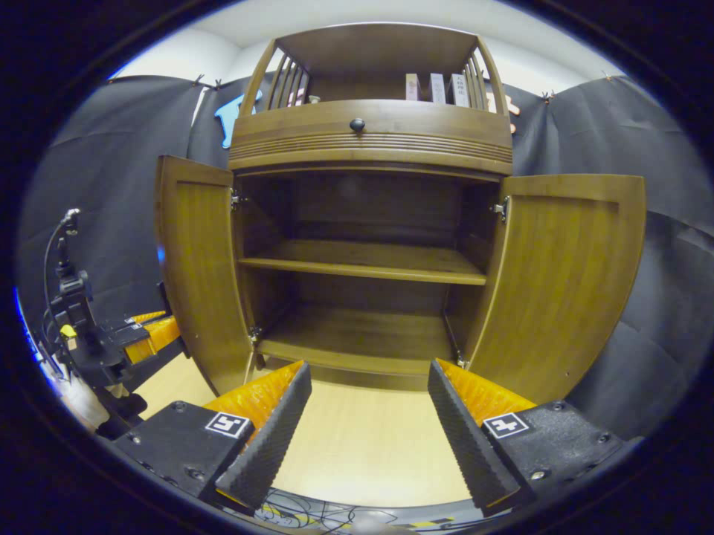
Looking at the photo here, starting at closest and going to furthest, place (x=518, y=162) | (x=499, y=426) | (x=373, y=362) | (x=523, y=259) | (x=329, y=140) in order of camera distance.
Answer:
(x=499, y=426) < (x=523, y=259) < (x=329, y=140) < (x=373, y=362) < (x=518, y=162)

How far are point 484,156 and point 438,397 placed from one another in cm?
42.0

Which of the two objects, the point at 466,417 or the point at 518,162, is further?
the point at 518,162

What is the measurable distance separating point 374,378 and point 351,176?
0.723 meters

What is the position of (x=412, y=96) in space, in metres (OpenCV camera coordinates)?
(0.147, -0.553, 0.495)

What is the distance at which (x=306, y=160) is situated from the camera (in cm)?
39.7

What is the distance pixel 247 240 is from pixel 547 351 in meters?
0.646

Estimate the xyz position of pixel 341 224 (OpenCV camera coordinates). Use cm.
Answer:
(-5.3, -17.0, 80.6)

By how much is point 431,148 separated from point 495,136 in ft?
0.439

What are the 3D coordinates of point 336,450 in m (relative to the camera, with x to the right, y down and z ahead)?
(-0.051, 0.436, 0.356)

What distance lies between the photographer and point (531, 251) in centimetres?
28.5

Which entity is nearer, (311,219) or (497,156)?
(497,156)

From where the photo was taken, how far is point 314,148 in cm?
38.8

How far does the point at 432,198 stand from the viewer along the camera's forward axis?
73.2 centimetres

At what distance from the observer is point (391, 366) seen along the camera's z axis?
1.808 ft

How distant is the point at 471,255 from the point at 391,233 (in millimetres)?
305

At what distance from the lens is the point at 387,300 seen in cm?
86.7

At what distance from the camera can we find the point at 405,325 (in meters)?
0.761

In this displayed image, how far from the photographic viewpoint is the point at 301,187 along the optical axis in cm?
77.9

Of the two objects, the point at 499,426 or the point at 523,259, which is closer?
the point at 499,426

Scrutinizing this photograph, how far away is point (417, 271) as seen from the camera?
1.506ft

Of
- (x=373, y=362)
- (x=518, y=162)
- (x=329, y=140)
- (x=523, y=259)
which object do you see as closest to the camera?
(x=523, y=259)

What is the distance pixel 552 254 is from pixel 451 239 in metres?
0.545
